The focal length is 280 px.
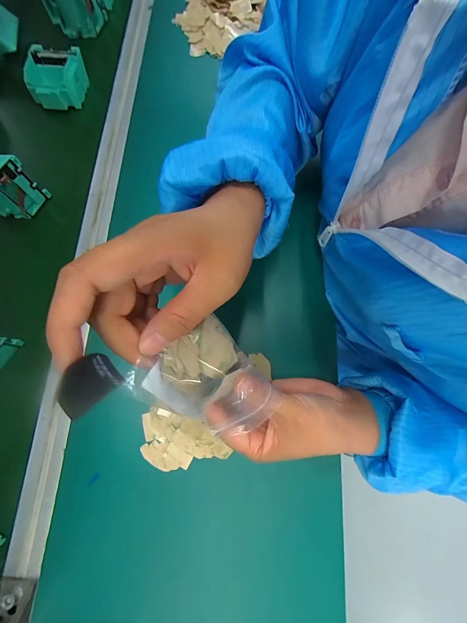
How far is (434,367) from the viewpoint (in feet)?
0.719

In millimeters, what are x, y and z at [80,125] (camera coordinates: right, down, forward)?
(-251, -305, 457)

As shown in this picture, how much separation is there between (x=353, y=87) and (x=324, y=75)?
2.6cm

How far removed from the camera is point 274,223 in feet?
0.726

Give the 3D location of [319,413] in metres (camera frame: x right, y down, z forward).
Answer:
(0.067, 0.080, 0.217)

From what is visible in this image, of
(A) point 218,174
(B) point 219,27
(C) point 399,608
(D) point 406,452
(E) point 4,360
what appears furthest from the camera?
(C) point 399,608

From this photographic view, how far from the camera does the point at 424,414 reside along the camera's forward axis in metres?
0.249

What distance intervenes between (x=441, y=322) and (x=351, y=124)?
165 millimetres

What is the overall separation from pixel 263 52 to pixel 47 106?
0.368 metres

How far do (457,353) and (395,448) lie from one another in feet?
0.295

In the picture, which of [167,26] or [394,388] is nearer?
[394,388]

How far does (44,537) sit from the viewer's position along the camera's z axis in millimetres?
296

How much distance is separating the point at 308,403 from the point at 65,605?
0.313 meters

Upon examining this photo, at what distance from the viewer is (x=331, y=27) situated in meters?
0.201

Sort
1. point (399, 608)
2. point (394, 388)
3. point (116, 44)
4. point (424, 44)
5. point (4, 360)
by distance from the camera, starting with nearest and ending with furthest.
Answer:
1. point (424, 44)
2. point (394, 388)
3. point (4, 360)
4. point (116, 44)
5. point (399, 608)

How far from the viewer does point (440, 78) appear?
14.0cm

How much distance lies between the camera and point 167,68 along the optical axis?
45.4cm

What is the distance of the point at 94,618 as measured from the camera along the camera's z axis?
271 millimetres

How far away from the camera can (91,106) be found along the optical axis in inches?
17.84

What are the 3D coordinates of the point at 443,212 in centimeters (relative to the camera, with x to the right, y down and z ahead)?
(13.3, -6.3, 17.7)

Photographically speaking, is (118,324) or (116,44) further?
(116,44)

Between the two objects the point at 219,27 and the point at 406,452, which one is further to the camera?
the point at 219,27

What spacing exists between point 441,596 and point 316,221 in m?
2.342
